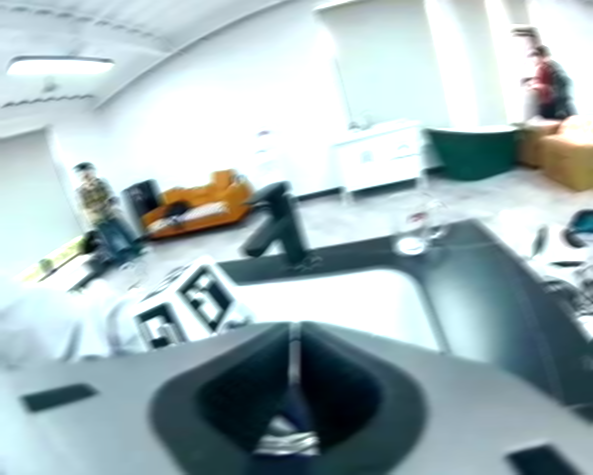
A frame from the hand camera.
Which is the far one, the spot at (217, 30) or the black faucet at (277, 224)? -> the spot at (217, 30)
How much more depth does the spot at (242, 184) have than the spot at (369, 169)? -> 2 feet
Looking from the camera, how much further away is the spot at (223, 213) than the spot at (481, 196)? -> 3 feet
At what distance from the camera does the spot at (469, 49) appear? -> 6 feet
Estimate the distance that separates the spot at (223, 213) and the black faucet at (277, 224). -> 8 feet
